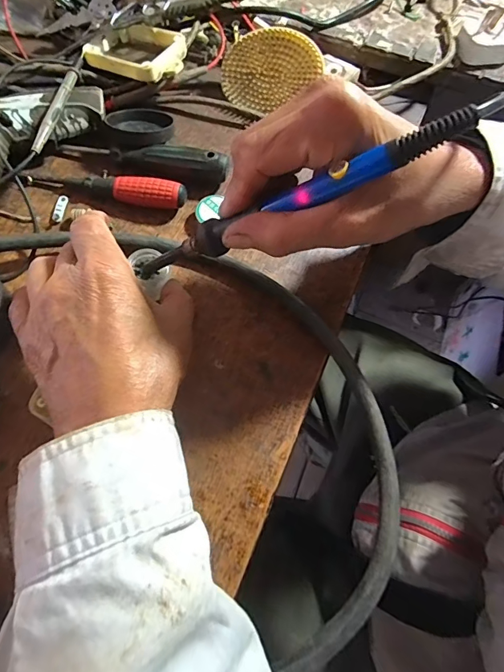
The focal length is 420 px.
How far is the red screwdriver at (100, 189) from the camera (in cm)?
34.1
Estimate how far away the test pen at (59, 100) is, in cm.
34.1
